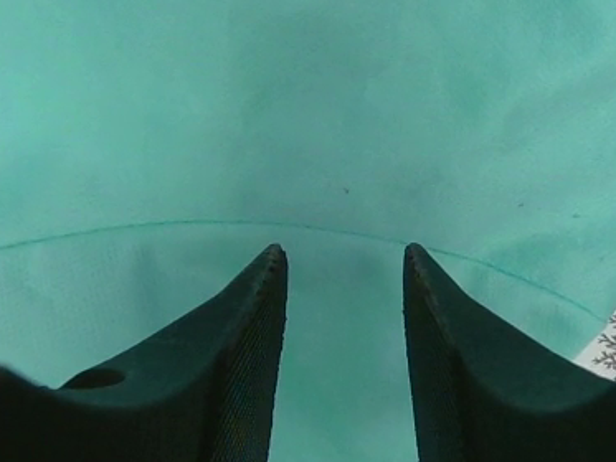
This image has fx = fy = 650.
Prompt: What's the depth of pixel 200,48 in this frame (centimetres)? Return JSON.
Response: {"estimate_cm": 17.5}

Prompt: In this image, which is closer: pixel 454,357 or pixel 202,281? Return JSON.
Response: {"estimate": "pixel 454,357"}

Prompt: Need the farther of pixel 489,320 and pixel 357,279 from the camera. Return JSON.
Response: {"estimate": "pixel 357,279"}

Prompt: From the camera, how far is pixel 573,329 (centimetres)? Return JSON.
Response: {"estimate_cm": 19.4}

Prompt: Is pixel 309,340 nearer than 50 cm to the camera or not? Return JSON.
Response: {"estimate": true}

